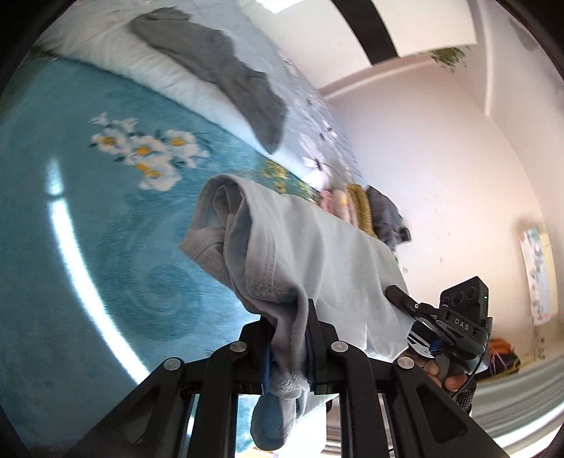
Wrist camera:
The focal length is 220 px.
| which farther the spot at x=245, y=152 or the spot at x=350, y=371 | the spot at x=245, y=152 |
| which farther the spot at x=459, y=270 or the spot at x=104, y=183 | the spot at x=459, y=270 |
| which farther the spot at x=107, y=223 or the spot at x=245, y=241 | the spot at x=107, y=223 |
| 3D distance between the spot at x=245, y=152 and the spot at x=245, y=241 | 16 inches |
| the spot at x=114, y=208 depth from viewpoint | 9 inches |
